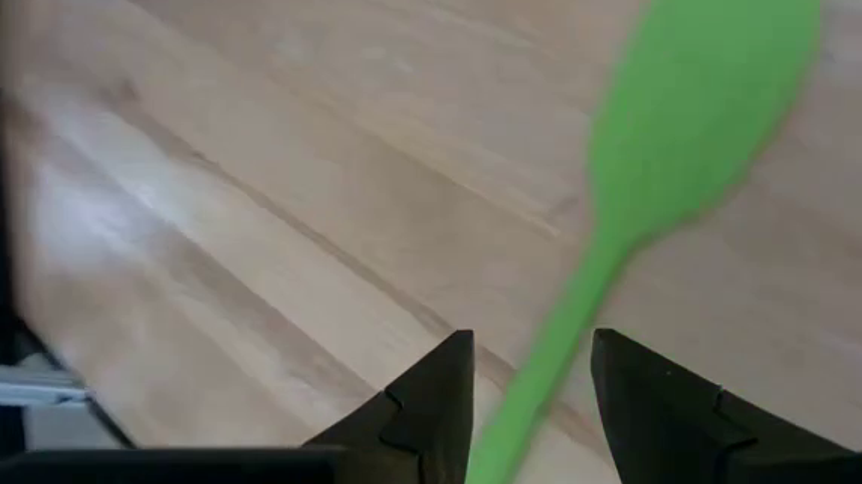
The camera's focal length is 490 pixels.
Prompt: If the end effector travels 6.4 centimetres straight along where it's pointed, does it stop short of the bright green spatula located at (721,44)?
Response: nope

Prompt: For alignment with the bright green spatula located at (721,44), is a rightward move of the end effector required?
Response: yep

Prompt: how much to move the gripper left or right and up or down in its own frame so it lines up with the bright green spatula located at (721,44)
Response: right: 4.4 centimetres and up: 6.4 centimetres

